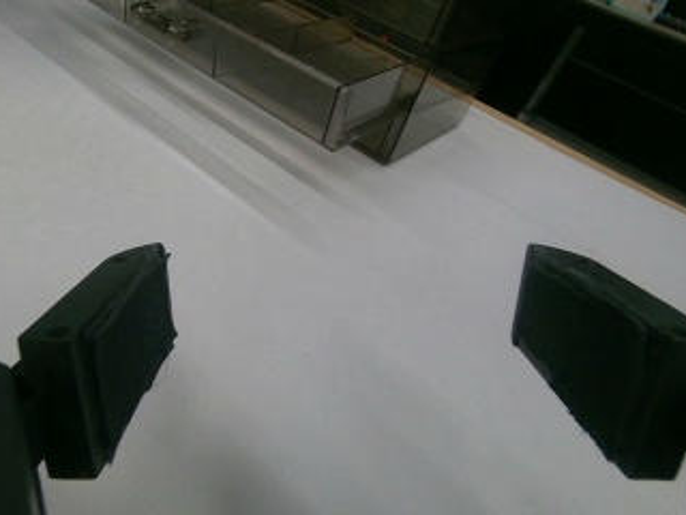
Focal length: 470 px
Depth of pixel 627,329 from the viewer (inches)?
Pixel 627,329 is at a depth of 3.0 in.
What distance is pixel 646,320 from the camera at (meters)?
Pixel 646,320 is at a depth of 0.074 m.
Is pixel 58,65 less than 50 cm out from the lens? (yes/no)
yes
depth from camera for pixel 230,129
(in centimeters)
Seen from the camera, pixel 230,129 lies at a depth of 26.0 cm.
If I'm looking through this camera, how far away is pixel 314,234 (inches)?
The camera is separated from pixel 314,234 by 8.4 in.
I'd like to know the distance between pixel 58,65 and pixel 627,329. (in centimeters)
A straight line from pixel 58,65 to pixel 627,329 would be 29.8 cm long.
